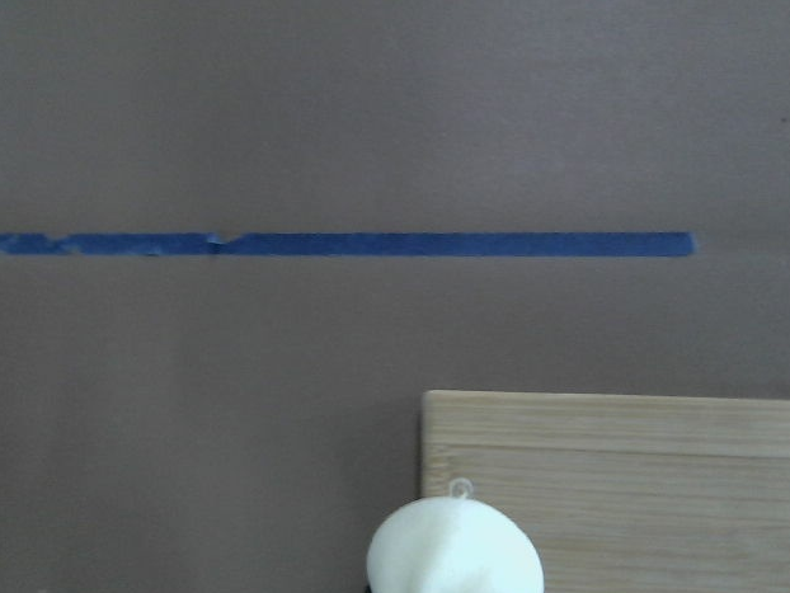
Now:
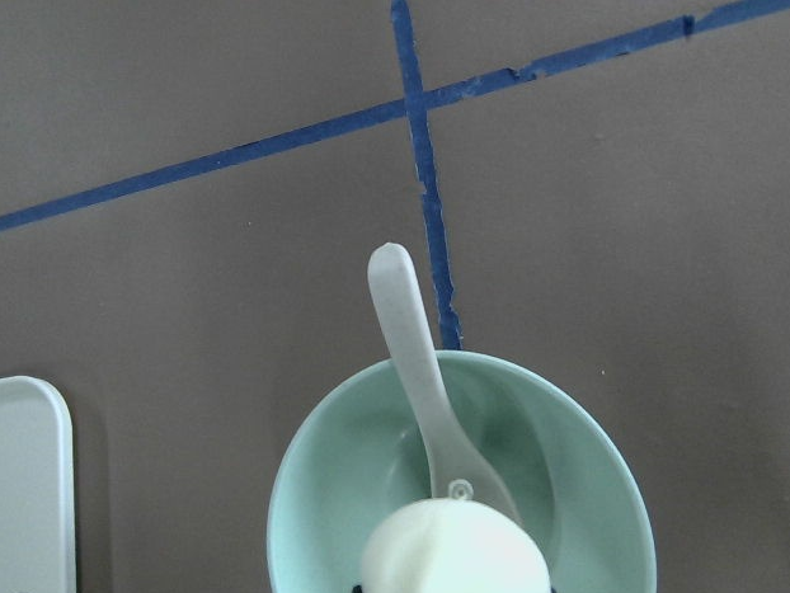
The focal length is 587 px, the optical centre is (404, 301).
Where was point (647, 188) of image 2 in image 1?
[133, 405]
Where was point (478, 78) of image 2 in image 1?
[15, 235]
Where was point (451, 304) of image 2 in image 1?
out of view
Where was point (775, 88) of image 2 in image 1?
[271, 334]
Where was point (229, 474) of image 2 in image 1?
out of view
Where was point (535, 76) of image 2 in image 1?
[69, 252]
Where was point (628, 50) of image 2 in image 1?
[157, 252]
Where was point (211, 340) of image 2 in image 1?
out of view
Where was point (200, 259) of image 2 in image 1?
out of view
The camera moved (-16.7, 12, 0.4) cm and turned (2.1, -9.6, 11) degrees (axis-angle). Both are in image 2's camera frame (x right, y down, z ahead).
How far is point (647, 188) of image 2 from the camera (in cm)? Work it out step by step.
Match in image 1: (133, 405)
Lens distortion: small
Without the rotation = (133, 405) rotated by (-2.1, 9.6, -11) degrees = (267, 459)
Disparity in x = 267 - 647 = -380 px
Pixels from centre = 267 - 404 = -137 px
Depth = (focal length · move right - pixels from centre · move ahead) / disparity = (587 · (-16.7) - (-137) · 0.4) / (-380) = (-9802.9 - (-54.8)) / (-380) = -9748.1 / (-380) = 25.7 cm
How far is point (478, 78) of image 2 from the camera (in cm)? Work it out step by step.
Match in image 1: (15, 235)
Lens distortion: small
Without the rotation = (15, 235) rotated by (-2.1, 9.6, -11) degrees = (141, 321)
Disparity in x = 141 - 478 = -337 px
Pixels from centre = 141 - 404 = -263 px
Depth = (focal length · move right - pixels from centre · move ahead) / disparity = (587 · (-16.7) - (-263) · 0.4) / (-337) = (-9802.9 - (-105.2)) / (-337) = -9697.7 / (-337) = 28.8 cm
